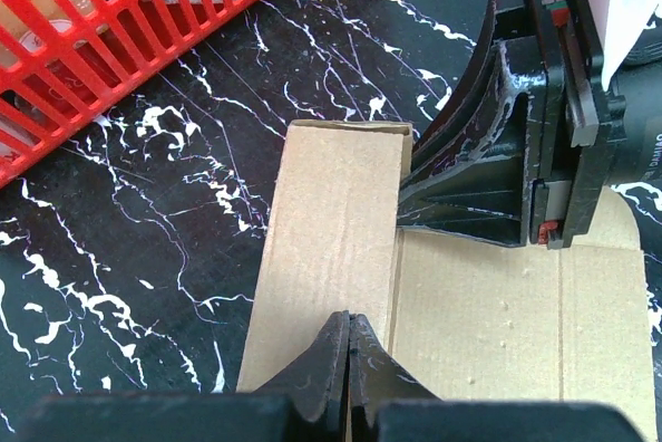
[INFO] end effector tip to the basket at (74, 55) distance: 22.4cm.
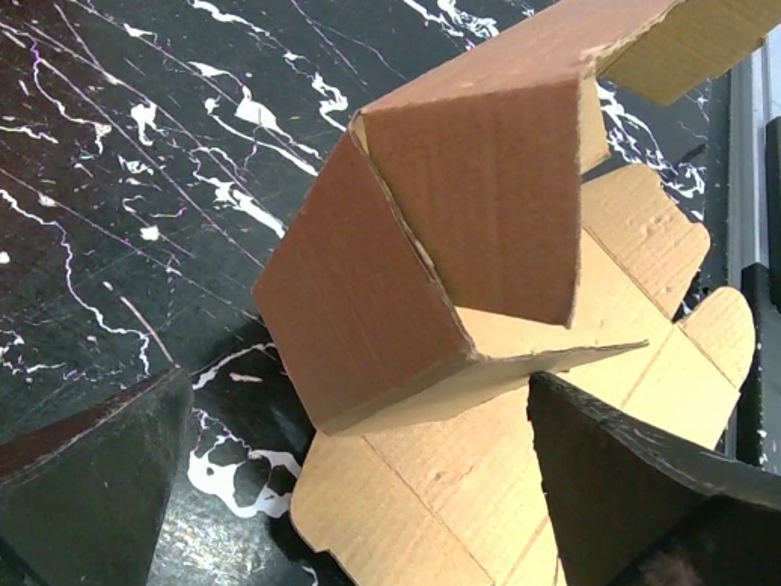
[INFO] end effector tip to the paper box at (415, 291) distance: 3.6cm.
